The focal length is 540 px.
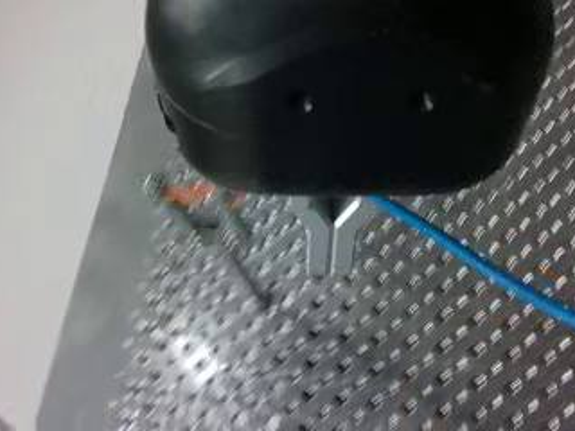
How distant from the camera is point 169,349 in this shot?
362mm

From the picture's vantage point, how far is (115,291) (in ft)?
1.26

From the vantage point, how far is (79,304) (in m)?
0.38

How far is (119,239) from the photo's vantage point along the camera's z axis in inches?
15.79

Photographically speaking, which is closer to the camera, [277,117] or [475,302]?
[277,117]

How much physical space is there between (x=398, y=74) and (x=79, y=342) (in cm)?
35.1

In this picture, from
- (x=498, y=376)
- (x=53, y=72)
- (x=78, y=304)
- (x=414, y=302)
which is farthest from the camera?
(x=53, y=72)

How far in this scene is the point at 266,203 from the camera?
39.9 cm

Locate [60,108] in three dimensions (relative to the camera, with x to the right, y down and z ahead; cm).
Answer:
(-19.6, -9.2, 47.7)

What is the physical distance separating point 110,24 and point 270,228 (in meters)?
0.28

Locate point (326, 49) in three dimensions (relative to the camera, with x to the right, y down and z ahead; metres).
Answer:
(0.005, -0.022, 0.072)

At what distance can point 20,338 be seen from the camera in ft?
1.27

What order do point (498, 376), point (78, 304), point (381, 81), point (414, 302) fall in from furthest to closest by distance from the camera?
point (78, 304), point (414, 302), point (498, 376), point (381, 81)

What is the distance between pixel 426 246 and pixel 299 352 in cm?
11.2

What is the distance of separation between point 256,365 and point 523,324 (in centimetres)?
17.1

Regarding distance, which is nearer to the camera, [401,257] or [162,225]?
[401,257]

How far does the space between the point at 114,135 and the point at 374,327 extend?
0.27 metres

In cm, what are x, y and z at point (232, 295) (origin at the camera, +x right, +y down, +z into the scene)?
(-3.8, 5.5, 37.2)

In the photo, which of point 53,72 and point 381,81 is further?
point 53,72

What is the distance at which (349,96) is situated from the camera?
0.08m

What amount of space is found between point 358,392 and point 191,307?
125mm

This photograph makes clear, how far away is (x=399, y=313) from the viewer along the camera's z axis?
0.35 metres

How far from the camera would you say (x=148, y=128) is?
441 millimetres
